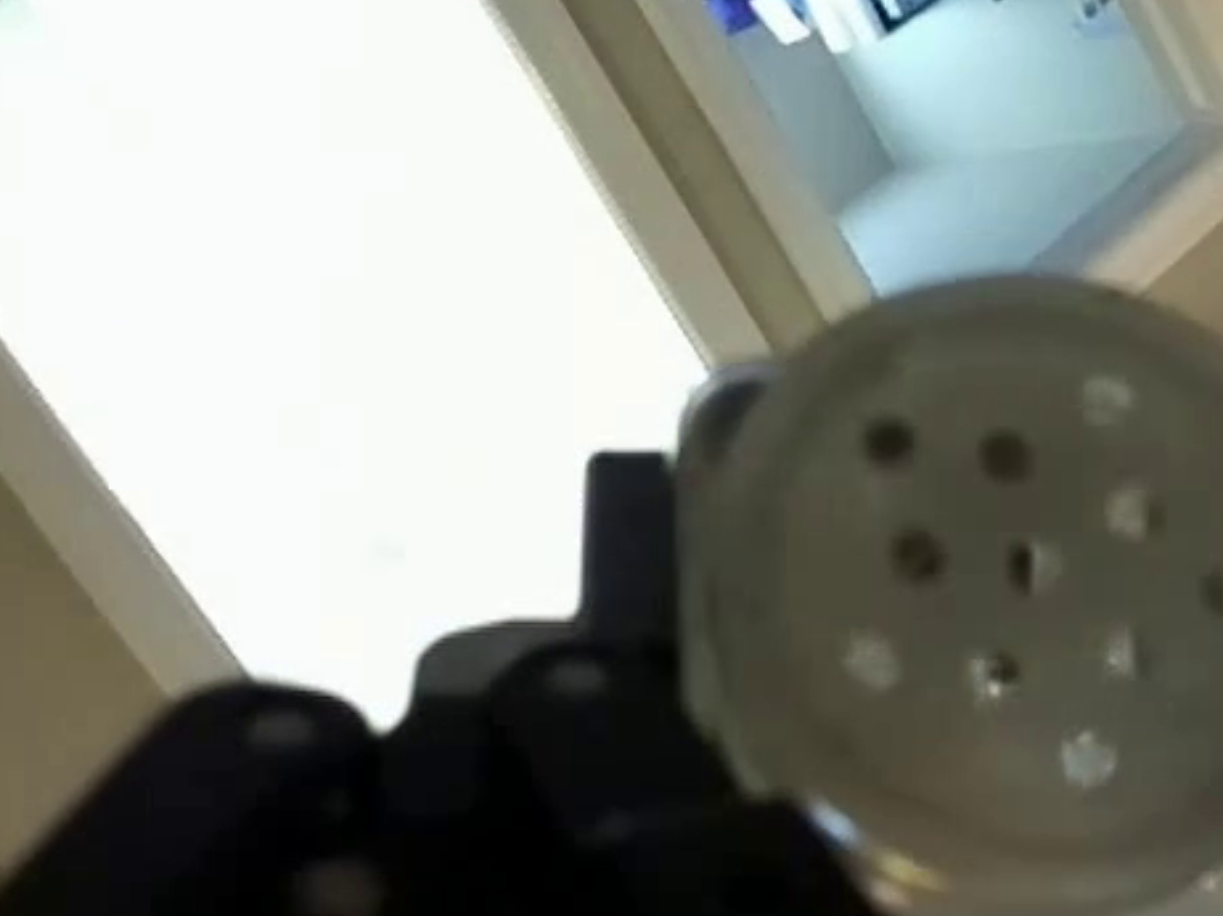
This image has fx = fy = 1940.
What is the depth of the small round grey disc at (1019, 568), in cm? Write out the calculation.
Actual size ≈ 4.6 cm
Edges: (1012, 278), (1028, 911)
Size in pixels = √((1028 - 1012)² + (911 - 278)²) = 633 px
Distance = focal length · actual size / size in pixels = 1940 · 4.6 / 633 = 14.1 cm
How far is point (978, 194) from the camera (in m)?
3.912
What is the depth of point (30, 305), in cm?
293.4
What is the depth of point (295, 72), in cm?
303.6
